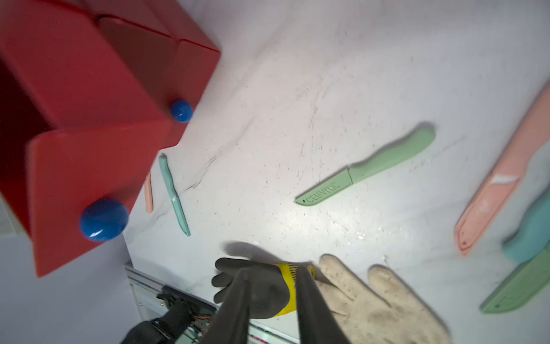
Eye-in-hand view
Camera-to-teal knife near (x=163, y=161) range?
40.3 centimetres
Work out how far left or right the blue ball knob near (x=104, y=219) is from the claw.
Left by 12.7 centimetres
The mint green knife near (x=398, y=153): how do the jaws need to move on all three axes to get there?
Right by 13.5 centimetres / up by 0.8 centimetres / forward by 13.1 centimetres
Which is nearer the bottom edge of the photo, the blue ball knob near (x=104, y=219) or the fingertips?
The fingertips
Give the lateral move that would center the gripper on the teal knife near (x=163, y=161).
Left by 22.9 centimetres
